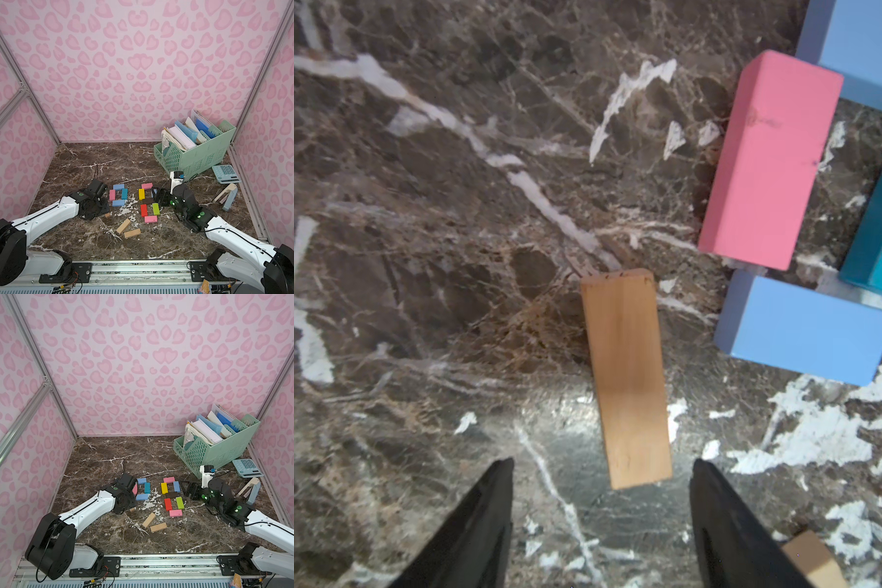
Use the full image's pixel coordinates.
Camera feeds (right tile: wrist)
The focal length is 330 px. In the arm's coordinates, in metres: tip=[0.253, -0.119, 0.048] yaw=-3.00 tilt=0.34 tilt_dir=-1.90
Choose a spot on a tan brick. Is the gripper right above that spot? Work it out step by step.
Tan brick: at (626, 376)
Spot straight below the gripper: (588, 410)
Gap right in the picture ≈ 0.012 m
Gap up in the picture ≈ 0.020 m
Picture right, in the arm's axes = (cos(yaw), sin(yaw)) = (cos(-3.00), sin(-3.00)) = (-0.990, -0.141)
Picture up, in the arm's axes = (-sin(yaw), cos(yaw)) = (0.141, -0.990)
Move = gap right × picture right + gap up × picture up = 0.012 × (-0.990, -0.141) + 0.020 × (0.141, -0.990) = (-0.009, -0.021) m
Goal = tip + move = (0.253, -0.119) + (-0.009, -0.021) = (0.244, -0.140) m
Distance to move = √((-0.009)² + (-0.021)²) = 0.023 m
Lined up (within 0.02 m)? 0.023 ≥ 0.02, so no
